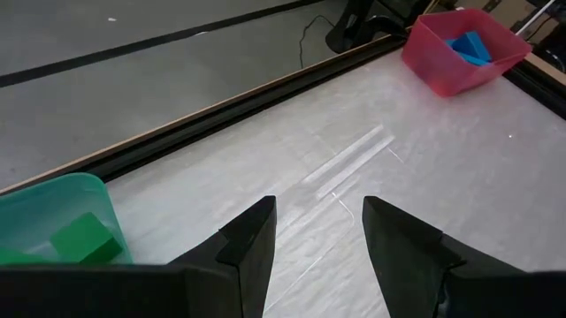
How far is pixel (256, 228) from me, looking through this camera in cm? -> 7.7
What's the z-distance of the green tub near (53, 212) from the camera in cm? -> 20.7
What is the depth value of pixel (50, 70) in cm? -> 135.1
